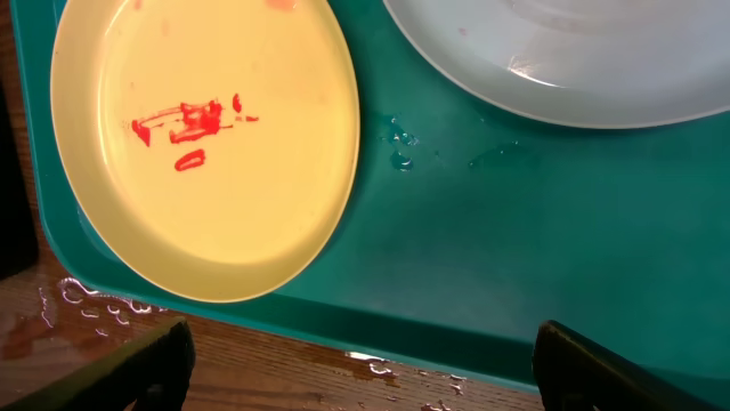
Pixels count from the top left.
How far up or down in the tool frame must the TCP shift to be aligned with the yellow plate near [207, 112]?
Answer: up 33 mm
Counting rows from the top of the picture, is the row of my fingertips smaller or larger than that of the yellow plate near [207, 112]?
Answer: larger
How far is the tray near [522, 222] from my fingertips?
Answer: 104 mm
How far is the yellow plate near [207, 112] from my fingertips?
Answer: 160 mm
